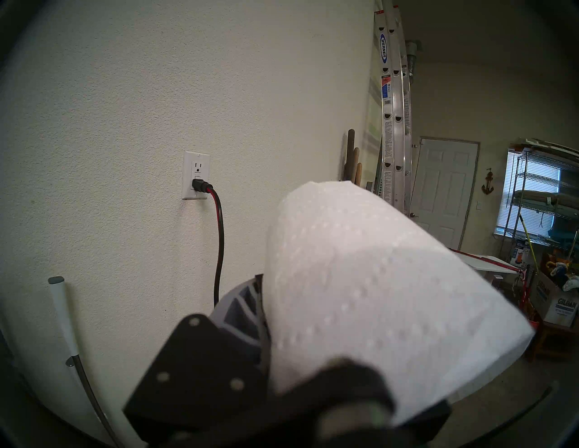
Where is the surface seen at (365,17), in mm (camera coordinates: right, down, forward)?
(479, -1227, 1120)

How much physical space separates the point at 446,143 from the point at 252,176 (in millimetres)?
3479

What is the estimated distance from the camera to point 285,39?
65.5 centimetres

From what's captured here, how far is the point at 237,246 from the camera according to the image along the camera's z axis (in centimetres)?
68.7

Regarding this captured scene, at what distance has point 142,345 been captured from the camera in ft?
1.566

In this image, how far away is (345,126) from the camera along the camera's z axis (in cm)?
116.0

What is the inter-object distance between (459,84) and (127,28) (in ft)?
13.053

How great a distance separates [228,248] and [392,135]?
1.219 meters

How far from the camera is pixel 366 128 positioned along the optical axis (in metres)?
1.413

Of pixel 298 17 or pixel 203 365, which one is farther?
pixel 298 17

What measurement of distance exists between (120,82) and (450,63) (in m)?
4.102

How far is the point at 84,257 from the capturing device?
1.167ft

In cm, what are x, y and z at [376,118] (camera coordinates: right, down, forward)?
(68.4, -76.4, 159.1)

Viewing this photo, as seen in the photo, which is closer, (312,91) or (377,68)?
(312,91)

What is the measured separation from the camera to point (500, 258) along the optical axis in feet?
8.789

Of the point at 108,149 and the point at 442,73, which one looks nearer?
the point at 108,149

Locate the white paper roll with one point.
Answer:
[360, 281]

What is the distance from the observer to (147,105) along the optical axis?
0.397 metres
